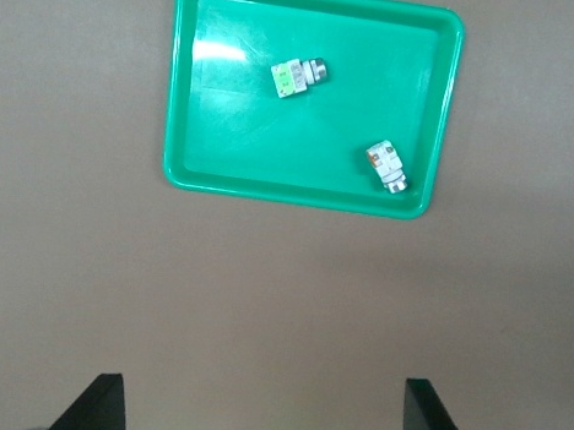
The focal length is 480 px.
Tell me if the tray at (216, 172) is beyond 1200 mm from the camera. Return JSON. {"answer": false}
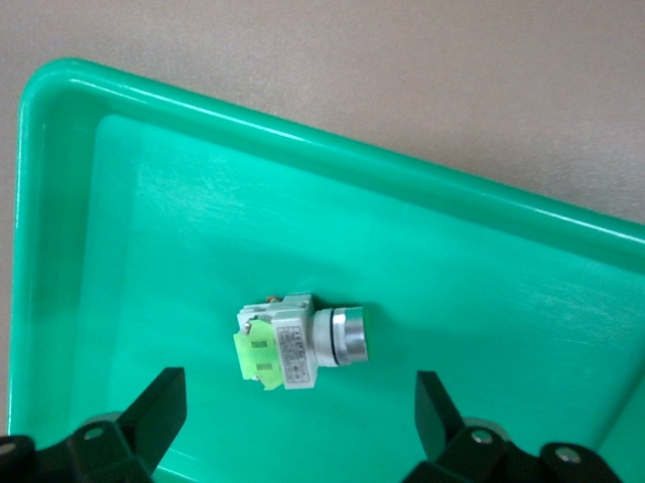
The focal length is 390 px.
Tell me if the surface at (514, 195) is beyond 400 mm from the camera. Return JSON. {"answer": false}
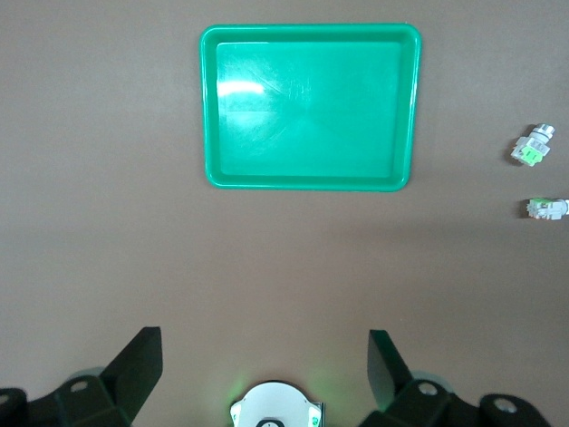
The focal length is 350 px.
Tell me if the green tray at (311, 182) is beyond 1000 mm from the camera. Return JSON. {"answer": false}
